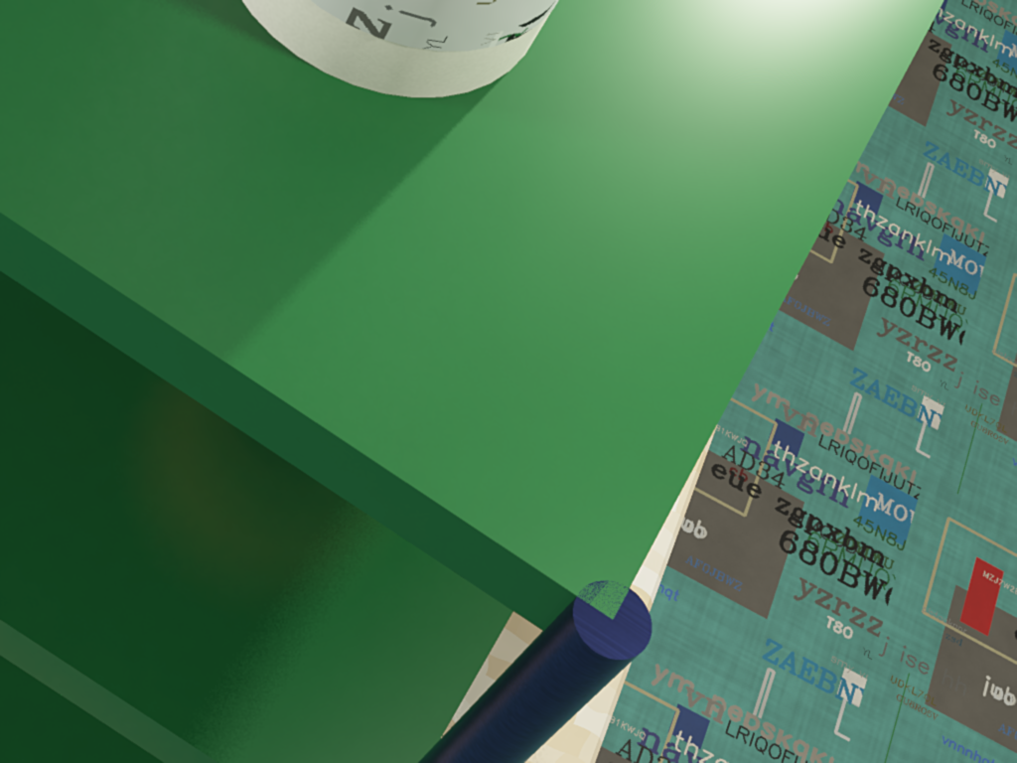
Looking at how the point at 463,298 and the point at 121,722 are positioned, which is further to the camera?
the point at 121,722

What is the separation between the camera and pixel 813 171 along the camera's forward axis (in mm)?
459

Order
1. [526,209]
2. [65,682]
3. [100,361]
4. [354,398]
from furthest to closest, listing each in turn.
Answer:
[100,361] > [65,682] > [526,209] > [354,398]

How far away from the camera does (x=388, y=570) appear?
535 mm

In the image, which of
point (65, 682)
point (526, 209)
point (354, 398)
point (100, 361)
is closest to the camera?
point (354, 398)

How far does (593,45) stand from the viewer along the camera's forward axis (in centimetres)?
45.4

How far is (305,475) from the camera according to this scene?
1.771 ft

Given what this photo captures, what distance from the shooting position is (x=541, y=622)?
0.398 metres

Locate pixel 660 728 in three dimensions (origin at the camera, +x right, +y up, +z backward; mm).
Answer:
(119, -272, -1739)

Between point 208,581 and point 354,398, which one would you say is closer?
point 354,398

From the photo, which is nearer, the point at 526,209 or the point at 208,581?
the point at 526,209

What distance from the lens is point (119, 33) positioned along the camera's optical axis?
0.411 meters

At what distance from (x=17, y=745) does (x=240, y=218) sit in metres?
0.274

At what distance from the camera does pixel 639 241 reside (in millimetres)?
432

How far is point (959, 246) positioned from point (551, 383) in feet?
5.806

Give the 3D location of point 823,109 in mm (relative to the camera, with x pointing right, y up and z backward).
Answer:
(67, 57, -469)

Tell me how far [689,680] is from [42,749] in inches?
46.66

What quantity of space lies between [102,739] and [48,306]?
6.09 inches

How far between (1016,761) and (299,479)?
142.3cm

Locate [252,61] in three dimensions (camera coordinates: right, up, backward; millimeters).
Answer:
(-48, 61, -419)

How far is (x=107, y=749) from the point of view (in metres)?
0.633

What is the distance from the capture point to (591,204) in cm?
43.2

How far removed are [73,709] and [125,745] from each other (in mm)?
18
